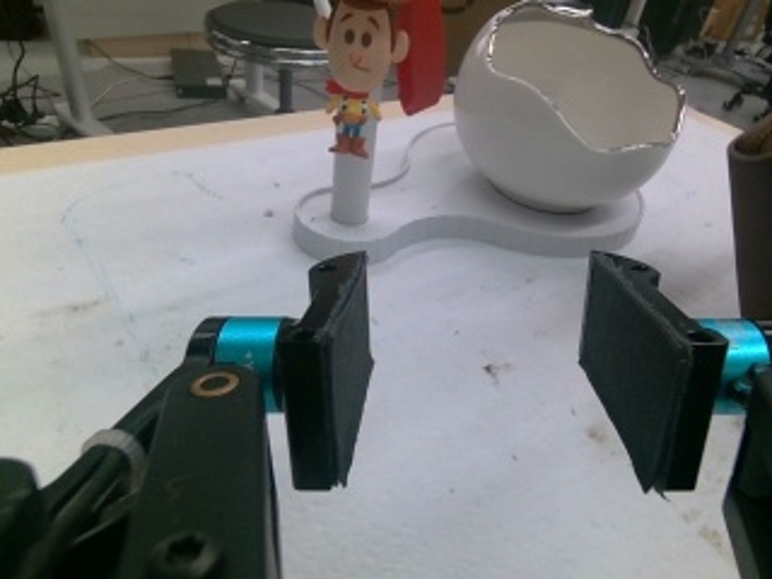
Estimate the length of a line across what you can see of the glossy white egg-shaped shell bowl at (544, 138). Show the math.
Actual size ~ 12.7 cm
Opposite edges: (465, 54), (658, 169)
Apparent size = sqrt((658 - 465)**2 + (169 - 54)**2) = 225 px
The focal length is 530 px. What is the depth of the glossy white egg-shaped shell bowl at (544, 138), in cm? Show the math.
Distance = focal length * actual size / apparent size = 530 * 12.7 / 225 = 29.9 cm
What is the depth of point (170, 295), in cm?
23.2
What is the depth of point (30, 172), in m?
0.289
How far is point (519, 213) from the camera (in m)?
0.319
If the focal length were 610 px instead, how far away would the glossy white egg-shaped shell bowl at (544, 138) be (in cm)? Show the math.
Distance = focal length * actual size / apparent size = 610 * 12.7 / 225 = 34.4 cm
